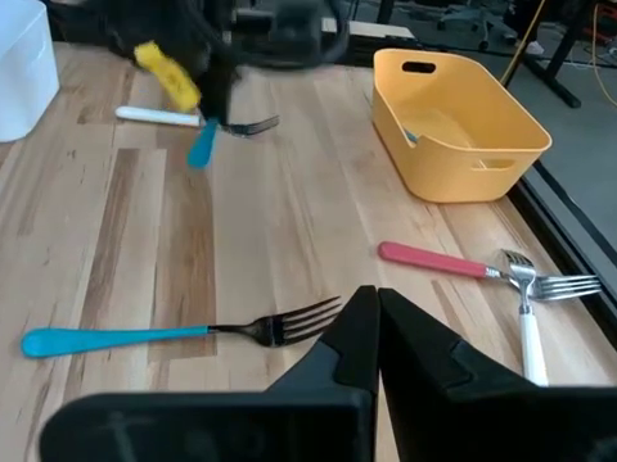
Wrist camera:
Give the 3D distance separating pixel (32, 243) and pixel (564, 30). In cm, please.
393.9cm

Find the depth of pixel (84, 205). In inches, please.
14.2in

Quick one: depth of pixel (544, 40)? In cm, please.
322.4cm

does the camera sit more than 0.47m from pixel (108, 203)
no

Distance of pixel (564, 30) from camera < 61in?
no

